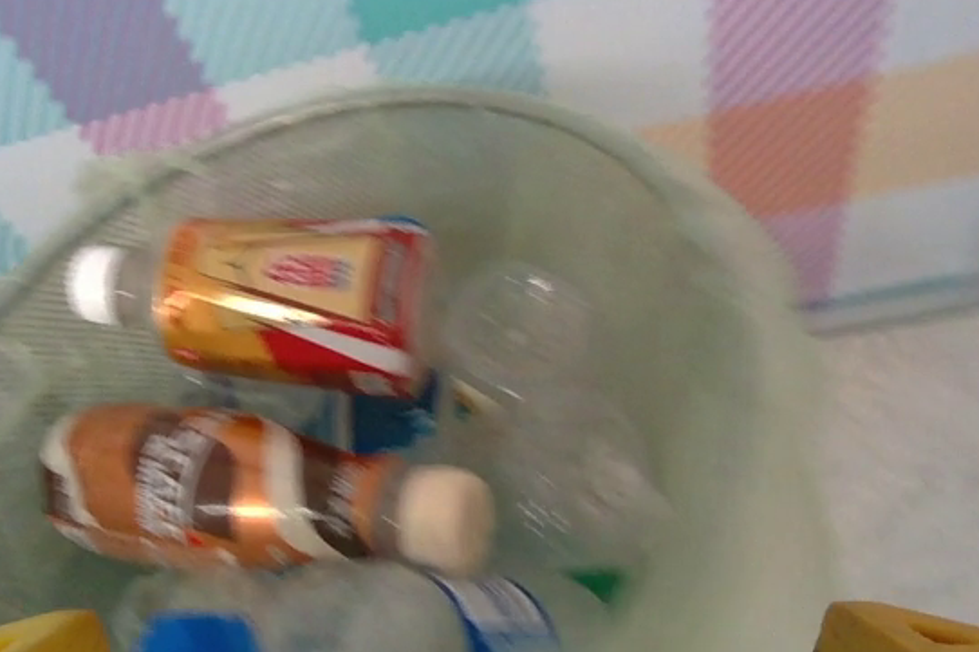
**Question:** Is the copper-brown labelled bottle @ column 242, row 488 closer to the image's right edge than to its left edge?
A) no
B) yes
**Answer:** A) no

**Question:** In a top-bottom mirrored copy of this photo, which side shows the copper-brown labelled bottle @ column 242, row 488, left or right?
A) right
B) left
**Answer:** B) left

